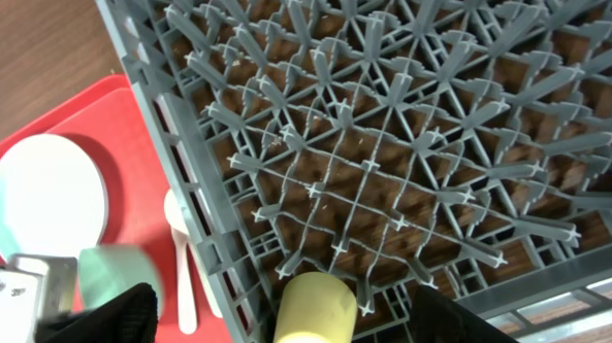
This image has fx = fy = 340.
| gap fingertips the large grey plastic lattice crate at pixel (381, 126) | 29.1 cm |
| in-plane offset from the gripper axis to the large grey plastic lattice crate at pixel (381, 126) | right: 10.2 cm, down: 2.4 cm |
